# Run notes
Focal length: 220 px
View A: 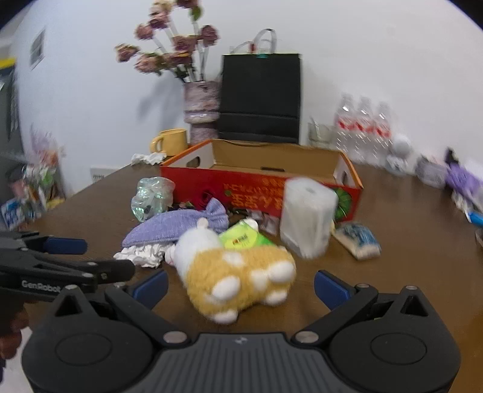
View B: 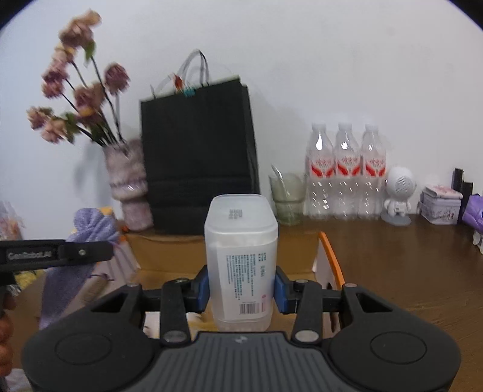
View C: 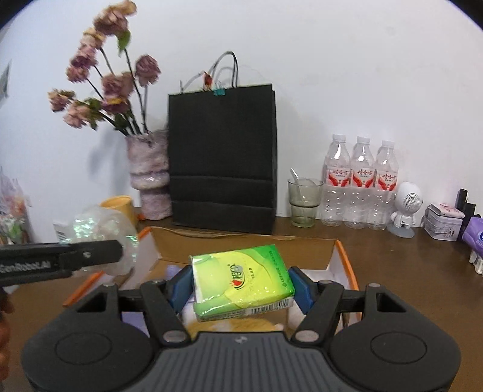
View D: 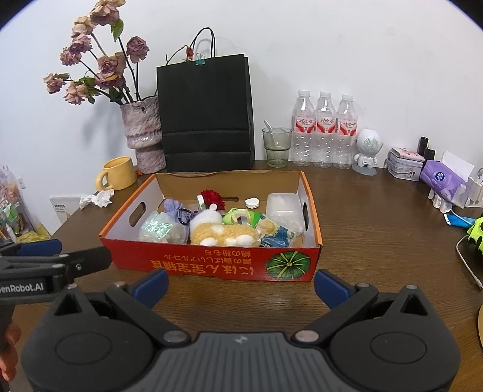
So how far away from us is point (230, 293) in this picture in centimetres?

30.0 cm

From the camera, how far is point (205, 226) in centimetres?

32.8 cm

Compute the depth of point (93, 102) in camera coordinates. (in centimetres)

48.9 cm

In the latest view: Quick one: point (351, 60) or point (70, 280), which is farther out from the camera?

point (351, 60)

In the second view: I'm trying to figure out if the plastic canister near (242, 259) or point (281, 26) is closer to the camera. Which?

the plastic canister near (242, 259)

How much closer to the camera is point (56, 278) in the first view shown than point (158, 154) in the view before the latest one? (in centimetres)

44.2 cm

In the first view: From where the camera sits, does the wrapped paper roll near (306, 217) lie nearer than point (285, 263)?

no

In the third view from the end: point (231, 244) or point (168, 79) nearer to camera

point (231, 244)

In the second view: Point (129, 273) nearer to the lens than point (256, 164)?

yes

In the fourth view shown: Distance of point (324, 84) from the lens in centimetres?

54.1 cm

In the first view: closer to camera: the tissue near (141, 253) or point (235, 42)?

the tissue near (141, 253)

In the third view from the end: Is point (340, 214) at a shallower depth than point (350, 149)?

no

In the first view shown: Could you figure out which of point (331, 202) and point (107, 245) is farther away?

point (107, 245)

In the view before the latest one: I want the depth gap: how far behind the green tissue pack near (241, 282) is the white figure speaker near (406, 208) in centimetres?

32.7 cm

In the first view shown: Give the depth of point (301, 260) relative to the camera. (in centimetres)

27.2 cm

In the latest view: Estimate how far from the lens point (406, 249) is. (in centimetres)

33.6 cm

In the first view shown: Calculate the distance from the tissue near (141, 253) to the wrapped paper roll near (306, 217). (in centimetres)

19.7 cm

